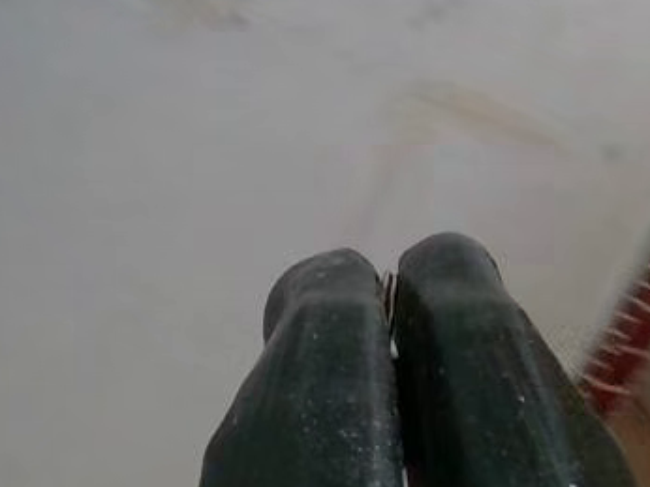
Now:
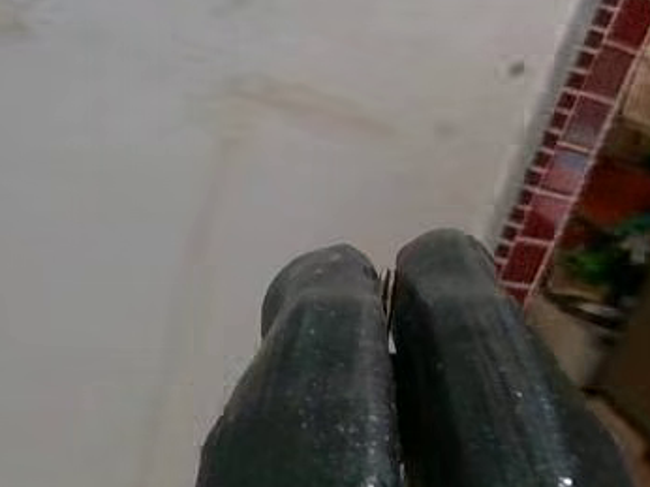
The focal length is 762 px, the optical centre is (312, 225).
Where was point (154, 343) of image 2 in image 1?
hidden
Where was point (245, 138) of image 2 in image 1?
[421, 140]
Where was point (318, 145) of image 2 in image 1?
[487, 155]
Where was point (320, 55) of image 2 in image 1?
[502, 69]
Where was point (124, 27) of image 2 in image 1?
[330, 27]
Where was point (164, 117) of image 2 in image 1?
[351, 113]
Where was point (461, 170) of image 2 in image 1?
[619, 193]
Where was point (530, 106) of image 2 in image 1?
out of view
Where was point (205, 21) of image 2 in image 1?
[402, 28]
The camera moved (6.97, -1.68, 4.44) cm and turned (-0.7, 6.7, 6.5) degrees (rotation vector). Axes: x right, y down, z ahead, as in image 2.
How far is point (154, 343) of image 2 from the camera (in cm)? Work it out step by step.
In image 1: hidden, so can't triangulate
Depth by eye ~ 74.0 cm
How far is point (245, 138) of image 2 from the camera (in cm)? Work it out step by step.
In image 1: (421, 140)
Lens distortion: small
Corrected for the turn = (421, 140) rotated by (0.7, -6.7, -6.5) degrees = (321, 125)
Shift in x = 321 - 245 = 76 px
Pixels from centre = 321 - 312 = 9 px
Depth = (focal length * move right - pixels from centre * move ahead) / shift = (762 * 6.97 - 9 * 4.44) / 76 = (5311.14 - 39.96) / 76 = 5271.18 / 76 = 69.4 cm
